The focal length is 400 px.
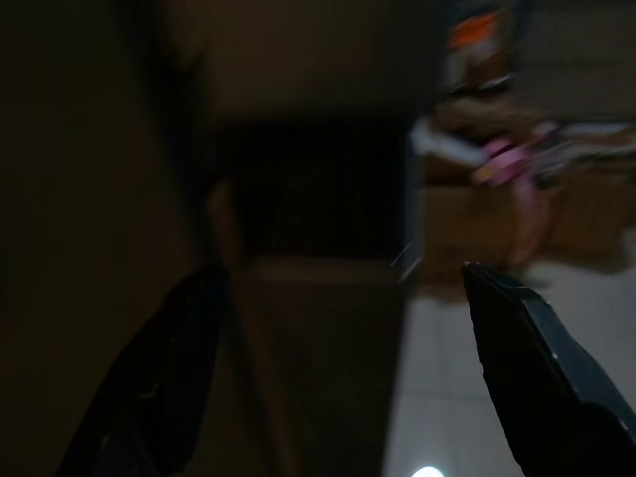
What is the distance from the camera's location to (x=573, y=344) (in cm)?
7.2

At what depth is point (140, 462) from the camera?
68 mm

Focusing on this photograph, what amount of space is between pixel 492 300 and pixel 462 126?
0.857 meters

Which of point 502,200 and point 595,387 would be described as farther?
point 502,200

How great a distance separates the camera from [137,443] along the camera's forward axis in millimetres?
67

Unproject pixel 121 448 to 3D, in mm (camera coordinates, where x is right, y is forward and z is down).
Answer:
(-31, 63, 34)

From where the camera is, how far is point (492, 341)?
0.087 meters

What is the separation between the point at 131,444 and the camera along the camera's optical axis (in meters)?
0.065

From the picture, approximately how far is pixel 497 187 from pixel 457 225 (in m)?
0.121

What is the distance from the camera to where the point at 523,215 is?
87.6 centimetres

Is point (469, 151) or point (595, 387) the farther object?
point (469, 151)

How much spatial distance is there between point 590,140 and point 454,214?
1.116ft

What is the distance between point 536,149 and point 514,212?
0.461ft

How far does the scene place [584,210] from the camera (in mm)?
841

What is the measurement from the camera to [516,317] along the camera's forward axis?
0.260ft

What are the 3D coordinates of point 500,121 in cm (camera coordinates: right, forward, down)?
(39.0, 84.3, -24.8)

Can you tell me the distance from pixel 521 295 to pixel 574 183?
0.891 m

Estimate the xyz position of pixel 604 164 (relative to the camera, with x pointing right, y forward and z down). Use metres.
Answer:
(0.638, 0.874, -0.163)

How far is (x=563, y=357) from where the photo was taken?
6.9 cm

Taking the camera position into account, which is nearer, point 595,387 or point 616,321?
point 595,387

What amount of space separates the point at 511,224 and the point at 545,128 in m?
0.217
